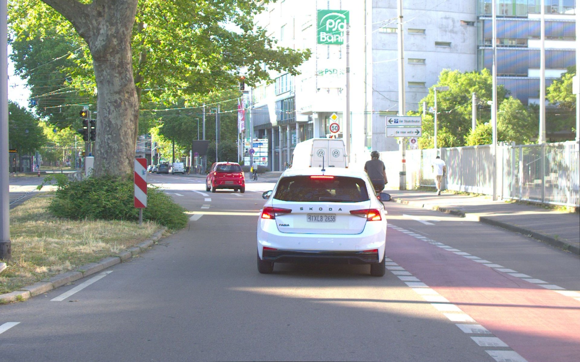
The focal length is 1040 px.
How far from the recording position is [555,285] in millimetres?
13551

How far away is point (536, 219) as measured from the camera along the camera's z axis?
26.3 m

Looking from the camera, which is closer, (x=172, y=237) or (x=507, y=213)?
(x=172, y=237)

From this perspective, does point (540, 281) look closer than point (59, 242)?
Yes

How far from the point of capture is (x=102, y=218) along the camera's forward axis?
21.7 meters

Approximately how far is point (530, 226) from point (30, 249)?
13.0 metres

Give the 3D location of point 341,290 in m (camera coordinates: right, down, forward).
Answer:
(0.64, 1.33, 12.24)

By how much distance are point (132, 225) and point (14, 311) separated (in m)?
10.4

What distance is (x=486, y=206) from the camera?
33.4 meters

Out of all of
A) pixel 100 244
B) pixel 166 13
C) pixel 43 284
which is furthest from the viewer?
pixel 166 13

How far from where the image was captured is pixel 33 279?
39.2 feet

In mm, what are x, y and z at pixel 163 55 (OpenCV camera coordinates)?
(-3775, -3666, 31297)

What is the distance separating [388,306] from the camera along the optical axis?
11.0 meters

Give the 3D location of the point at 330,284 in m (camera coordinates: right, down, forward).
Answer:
(0.52, 1.32, 12.80)

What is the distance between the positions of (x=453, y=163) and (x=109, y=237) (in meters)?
28.3

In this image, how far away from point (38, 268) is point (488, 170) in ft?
98.4

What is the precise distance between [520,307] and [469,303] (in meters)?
0.57

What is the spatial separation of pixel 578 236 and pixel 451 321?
11710mm

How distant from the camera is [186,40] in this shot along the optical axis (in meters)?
30.7

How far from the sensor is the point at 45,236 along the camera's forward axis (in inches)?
709

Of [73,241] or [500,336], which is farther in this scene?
[73,241]

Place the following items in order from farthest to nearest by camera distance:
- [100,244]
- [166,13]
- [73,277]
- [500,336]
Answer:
[166,13] → [100,244] → [73,277] → [500,336]

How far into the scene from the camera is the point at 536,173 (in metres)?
33.3
